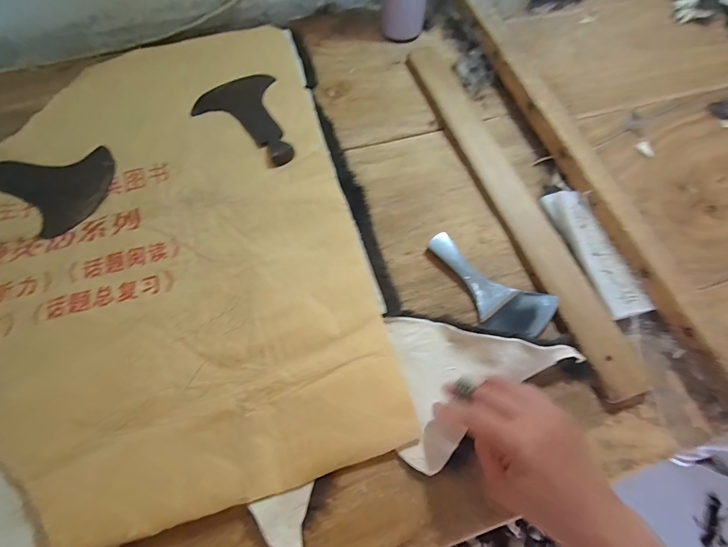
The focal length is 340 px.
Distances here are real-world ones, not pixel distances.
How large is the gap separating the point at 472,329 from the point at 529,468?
124mm

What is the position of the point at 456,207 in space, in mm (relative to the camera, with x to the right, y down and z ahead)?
(109, -77, 404)

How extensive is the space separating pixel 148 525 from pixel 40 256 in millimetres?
288

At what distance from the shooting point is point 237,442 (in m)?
0.288

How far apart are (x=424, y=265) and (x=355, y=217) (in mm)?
94

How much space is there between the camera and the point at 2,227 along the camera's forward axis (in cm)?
37.1

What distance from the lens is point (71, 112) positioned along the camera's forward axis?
0.424 metres

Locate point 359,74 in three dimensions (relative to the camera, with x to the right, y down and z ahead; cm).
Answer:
(-0.6, -28.4, 49.0)

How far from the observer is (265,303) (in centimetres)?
33.9

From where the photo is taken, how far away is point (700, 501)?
1.066m

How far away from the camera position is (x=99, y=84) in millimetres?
466

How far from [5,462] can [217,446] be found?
0.171 metres

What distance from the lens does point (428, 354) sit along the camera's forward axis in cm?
33.2

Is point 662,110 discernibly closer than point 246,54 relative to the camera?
Yes

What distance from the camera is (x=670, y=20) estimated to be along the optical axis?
48.6cm

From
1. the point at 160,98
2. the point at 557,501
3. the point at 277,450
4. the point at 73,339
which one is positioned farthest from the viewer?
the point at 160,98

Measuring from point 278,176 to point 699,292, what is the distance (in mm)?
449

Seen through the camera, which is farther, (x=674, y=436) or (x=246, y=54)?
(x=246, y=54)

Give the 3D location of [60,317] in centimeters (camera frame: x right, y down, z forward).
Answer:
(-28.8, 4.2, 32.6)

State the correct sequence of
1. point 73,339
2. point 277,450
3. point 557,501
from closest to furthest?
1. point 557,501
2. point 277,450
3. point 73,339

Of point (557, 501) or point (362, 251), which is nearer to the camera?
point (557, 501)

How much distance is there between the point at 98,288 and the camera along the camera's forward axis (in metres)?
0.340

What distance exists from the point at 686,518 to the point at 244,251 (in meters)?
1.536
